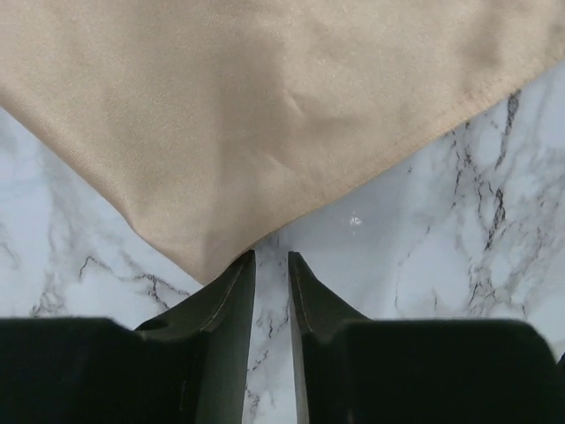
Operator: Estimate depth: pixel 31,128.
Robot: About 12.7 cm.
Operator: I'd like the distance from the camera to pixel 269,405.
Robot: About 21.3 cm.
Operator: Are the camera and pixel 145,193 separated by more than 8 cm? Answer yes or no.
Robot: Yes.
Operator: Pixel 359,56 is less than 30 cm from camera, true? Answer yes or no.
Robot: Yes.
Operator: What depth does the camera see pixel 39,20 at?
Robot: About 11.3 cm.
